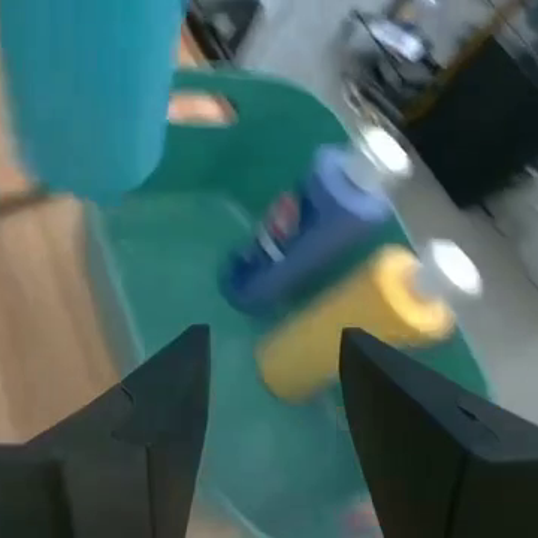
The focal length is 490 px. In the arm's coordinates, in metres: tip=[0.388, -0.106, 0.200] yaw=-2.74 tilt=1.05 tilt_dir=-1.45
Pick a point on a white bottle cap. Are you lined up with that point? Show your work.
White bottle cap: pixel (447, 278)
Going straight down, the gripper lands at: (89, 507)
Error right in the image ≈ 0.123 m
Error up in the image ≈ 0.088 m
Image right, in the arm's axes = (cos(yaw), sin(yaw)) = (cos(-2.74), sin(-2.74)) = (-0.920, -0.391)
Image up, in the arm's axes = (-sin(yaw), cos(yaw)) = (0.391, -0.920)
Move = error right × image right + error up × image up = 0.123 × (-0.920, -0.391) + 0.088 × (0.391, -0.920) = (-0.079, -0.129) m
Goal = tip + move = (0.388, -0.106) + (-0.079, -0.129) = (0.309, -0.235) m
Distance to move = √((-0.079)² + (-0.129)²) = 0.151 m
Lined up (within 0.02 m)? 0.151 ≥ 0.02, so no
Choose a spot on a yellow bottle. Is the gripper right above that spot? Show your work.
Yellow bottle: pixel (387, 301)
Going straight down, the gripper lands at: (89, 507)
Error right in the image ≈ 0.108 m
Error up in the image ≈ 0.086 m
Image right, in the arm's axes = (cos(yaw), sin(yaw)) = (cos(-2.74), sin(-2.74)) = (-0.920, -0.391)
Image up, in the arm's axes = (-sin(yaw), cos(yaw)) = (0.391, -0.920)
Move = error right × image right + error up × image up = 0.108 × (-0.920, -0.391) + 0.086 × (0.391, -0.920) = (-0.066, -0.121) m
Goal = tip + move = (0.388, -0.106) + (-0.066, -0.121) = (0.322, -0.227) m
Distance to move = √((-0.066)² + (-0.121)²) = 0.138 m
Lined up (within 0.02 m)? 0.138 ≥ 0.02, so no
